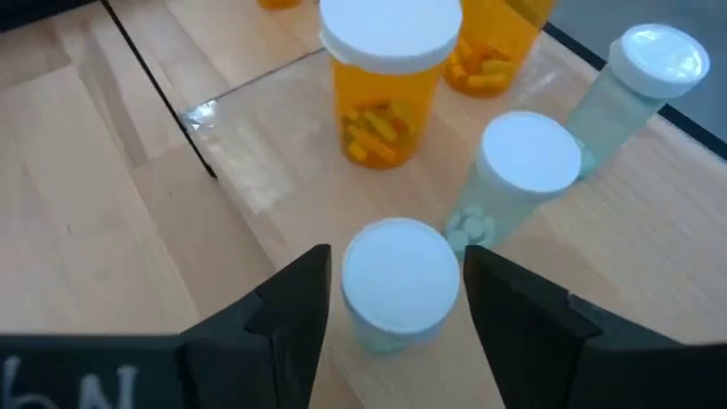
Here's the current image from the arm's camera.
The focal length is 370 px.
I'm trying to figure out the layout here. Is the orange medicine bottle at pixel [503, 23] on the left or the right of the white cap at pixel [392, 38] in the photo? right
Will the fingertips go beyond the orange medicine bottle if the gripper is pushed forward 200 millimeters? yes
